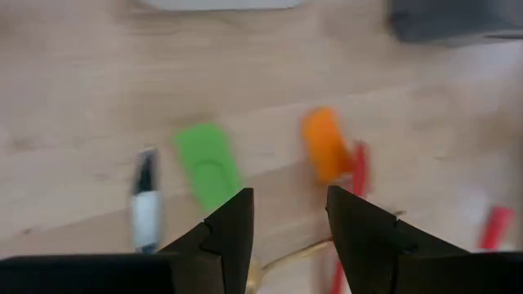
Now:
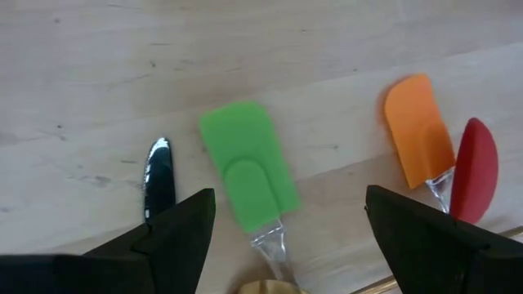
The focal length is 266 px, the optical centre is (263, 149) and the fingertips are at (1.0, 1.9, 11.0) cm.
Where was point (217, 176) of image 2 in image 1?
[186, 175]
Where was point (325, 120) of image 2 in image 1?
[262, 136]
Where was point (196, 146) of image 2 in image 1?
[172, 153]
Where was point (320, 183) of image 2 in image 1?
[260, 179]
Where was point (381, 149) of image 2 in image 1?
[301, 157]
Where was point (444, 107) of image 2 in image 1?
[344, 130]
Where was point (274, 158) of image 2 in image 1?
[228, 161]
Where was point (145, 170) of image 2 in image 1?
[134, 169]
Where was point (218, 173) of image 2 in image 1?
[187, 172]
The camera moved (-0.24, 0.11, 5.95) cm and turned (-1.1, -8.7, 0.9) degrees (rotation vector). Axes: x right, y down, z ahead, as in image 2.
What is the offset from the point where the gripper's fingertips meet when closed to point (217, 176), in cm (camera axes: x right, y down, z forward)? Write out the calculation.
Same point in image 1: (186, 175)
Lens distortion: small, but the shift is too small to rely on once the turn is undone
Depth by eye ≈ 12.6 cm
Right of the camera = (x - centre x) × depth / focal length = (217 - 263) × 12.6 / 266 = -2.2 cm
Down from the camera = (y - centre y) × depth / focal length = (176 - 149) × 12.6 / 266 = 1.3 cm
From the fingertips = (right, down, depth) - fingertips = (-2.2, 1.3, 12.6) - (1.0, 1.9, 11.0) = (-3.2, -0.6, 1.6) cm
Would closing now pinch that exact spot? no
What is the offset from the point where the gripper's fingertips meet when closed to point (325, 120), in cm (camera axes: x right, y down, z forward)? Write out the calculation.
Same point in image 1: (262, 136)
Lens distortion: small
Corrected for the turn = (262, 136) rotated by (1.1, 8.7, -0.9) degrees = (302, 130)
Disparity in x = 302 - 325 = -23 px
Pixels from centre = 302 - 263 = 39 px
Depth = (focal length × move right - pixels from centre × move ahead) / disparity = (266 × (-0.24) - 39 × 5.95) / (-23) = (-63.84 - 232.05) / (-23) = -295.89 / (-23) = 12.9 cm
Right of the camera = (x - centre x) × depth / focal length = (325 - 263) × 12.9 / 266 = 3.0 cm
Down from the camera = (y - centre y) × depth / focal length = (120 - 149) × 12.9 / 266 = -1.4 cm
From the fingertips = (right, down, depth) - fingertips = (3.0, -1.4, 12.9) - (1.0, 1.9, 11.0) = (2.0, -3.3, 1.9) cm
Would closing now pinch that exact spot? no
